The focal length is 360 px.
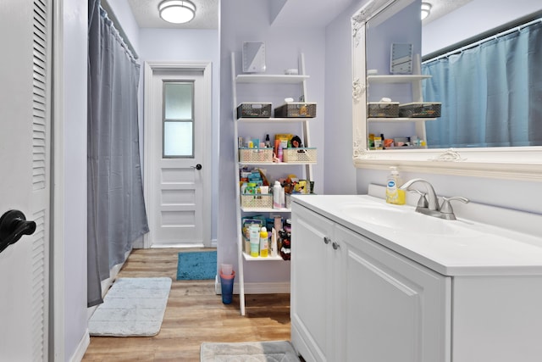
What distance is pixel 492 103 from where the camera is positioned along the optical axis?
4.15 ft

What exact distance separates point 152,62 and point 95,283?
9.06ft

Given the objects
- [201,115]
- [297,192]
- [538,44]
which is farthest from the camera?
[201,115]

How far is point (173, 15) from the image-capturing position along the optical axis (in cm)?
342

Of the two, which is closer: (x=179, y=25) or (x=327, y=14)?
(x=327, y=14)

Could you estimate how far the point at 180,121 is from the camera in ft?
14.0

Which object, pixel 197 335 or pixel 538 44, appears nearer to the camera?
pixel 538 44

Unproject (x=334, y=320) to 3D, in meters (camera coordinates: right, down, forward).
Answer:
(0.24, 0.53, 1.39)

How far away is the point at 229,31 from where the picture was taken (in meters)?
2.68

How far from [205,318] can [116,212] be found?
47.3 inches

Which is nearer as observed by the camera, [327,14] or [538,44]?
[538,44]

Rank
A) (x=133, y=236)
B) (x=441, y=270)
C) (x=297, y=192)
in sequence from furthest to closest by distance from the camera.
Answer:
(x=133, y=236)
(x=297, y=192)
(x=441, y=270)

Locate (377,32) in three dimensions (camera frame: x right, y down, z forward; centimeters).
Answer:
(60, -83, 204)

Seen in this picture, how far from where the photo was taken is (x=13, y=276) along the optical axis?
2.41 feet

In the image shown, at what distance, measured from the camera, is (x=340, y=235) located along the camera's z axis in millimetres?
1353

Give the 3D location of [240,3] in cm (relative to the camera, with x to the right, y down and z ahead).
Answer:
(-22, -130, 268)

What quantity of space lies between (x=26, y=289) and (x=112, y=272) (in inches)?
97.2

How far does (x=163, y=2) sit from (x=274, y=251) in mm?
2528

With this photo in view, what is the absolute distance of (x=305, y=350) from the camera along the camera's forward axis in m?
1.79

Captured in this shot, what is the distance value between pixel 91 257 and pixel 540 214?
2.13 metres

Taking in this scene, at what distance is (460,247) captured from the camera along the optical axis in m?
0.91

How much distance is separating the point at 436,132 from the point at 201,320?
181 centimetres

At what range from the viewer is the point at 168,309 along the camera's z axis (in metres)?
2.53
